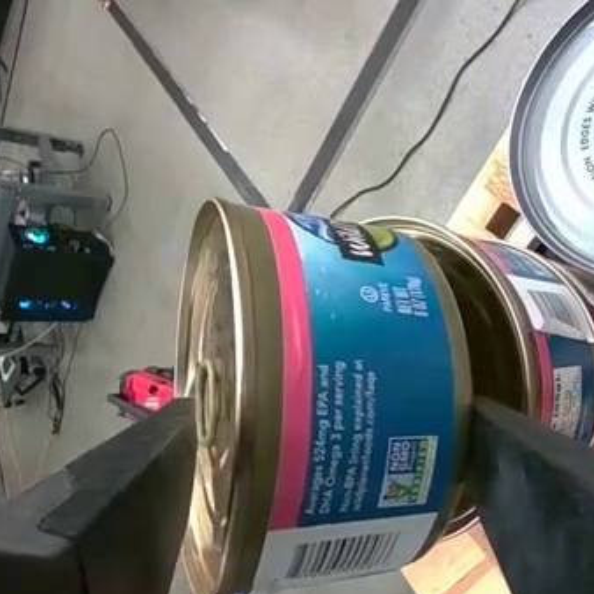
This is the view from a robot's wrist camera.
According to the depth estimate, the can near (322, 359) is 0.095 m from the camera.
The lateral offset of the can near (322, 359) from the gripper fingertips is 0.003 m left.
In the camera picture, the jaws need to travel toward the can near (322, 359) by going up.
